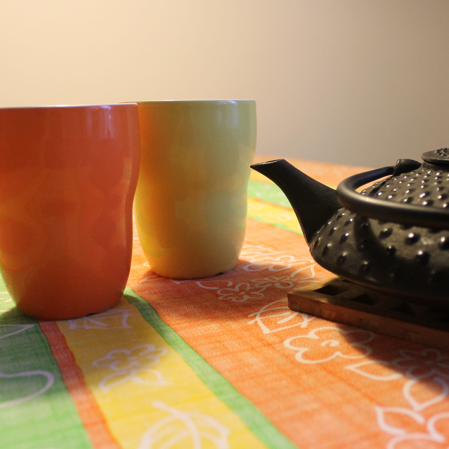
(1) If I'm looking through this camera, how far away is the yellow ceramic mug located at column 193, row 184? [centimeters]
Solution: Measured from the camera, the yellow ceramic mug located at column 193, row 184 is 45.0 cm away.
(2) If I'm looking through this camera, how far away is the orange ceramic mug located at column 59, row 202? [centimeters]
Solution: Measured from the camera, the orange ceramic mug located at column 59, row 202 is 37.5 cm away.
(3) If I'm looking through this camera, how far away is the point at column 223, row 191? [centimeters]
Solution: Measured from the camera, the point at column 223, row 191 is 46.2 cm away.
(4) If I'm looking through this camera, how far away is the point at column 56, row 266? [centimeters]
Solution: Measured from the camera, the point at column 56, row 266 is 38.4 cm away.
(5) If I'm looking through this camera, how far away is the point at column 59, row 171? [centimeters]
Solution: Measured from the camera, the point at column 59, row 171 is 37.0 cm away.
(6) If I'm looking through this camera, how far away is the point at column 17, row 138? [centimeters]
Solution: Measured from the camera, the point at column 17, row 138 is 36.3 cm away.
